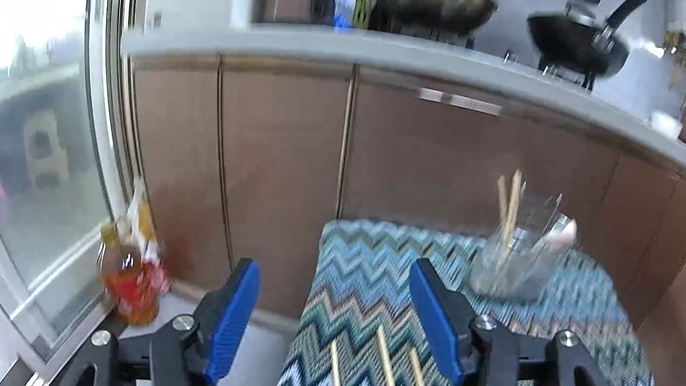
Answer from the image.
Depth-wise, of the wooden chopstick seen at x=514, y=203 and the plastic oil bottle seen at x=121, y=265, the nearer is the wooden chopstick.
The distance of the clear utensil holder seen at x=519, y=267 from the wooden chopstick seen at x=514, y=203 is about 9.7 cm.
